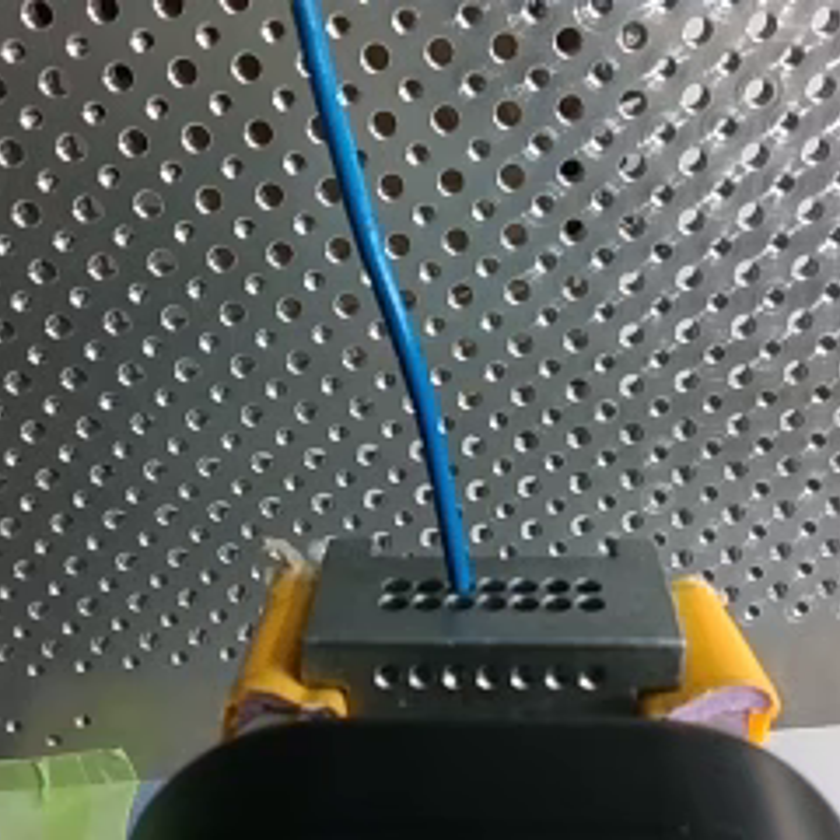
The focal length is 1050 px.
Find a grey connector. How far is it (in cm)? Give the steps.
Location: (488, 617)
Opposite edges: (306, 628), (680, 628)
Apparent size = 680 - 306 = 374 px
Physical size ≈ 4.1 cm
Depth = focal length · physical size / apparent size = 1050 · 4.1 / 374 = 11.5 cm
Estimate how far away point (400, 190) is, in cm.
35.2
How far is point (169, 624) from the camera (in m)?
0.434
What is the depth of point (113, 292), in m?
0.362
